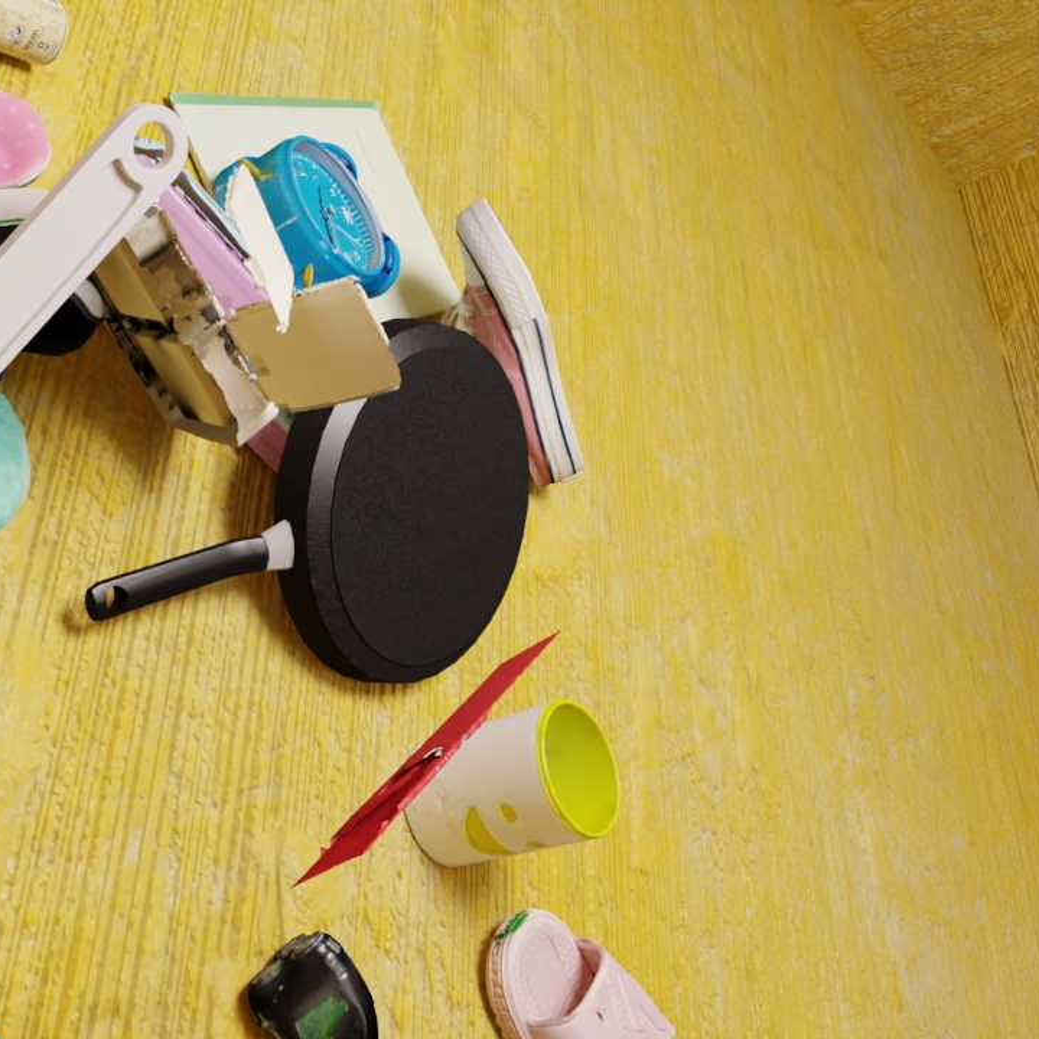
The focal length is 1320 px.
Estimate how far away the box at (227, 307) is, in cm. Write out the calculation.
Edge pixels: (182, 170), (395, 389)
True size parallel to the image plane ~ 15.3 cm
Size in the image = sqrt((395 - 182)**2 + (389 - 170)**2) = 305 px
Depth = focal length * true size / size in the image = 1320 * 15.3 / 305 = 66.2 cm
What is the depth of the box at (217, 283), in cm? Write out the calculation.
Edge pixels: (236, 177), (227, 444)
True size parallel to the image plane ~ 15.7 cm
Size in the image = sqrt((236 - 227)**2 + (444 - 177)**2) = 267 px
Depth = focal length * true size / size in the image = 1320 * 15.7 / 267 = 77.6 cm
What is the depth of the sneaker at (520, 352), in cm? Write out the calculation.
Edge pixels: (456, 219), (580, 471)
True size parallel to the image plane ~ 21.0 cm
Size in the image = sqrt((580 - 456)**2 + (471 - 219)**2) = 281 px
Depth = focal length * true size / size in the image = 1320 * 21.0 / 281 = 98.6 cm
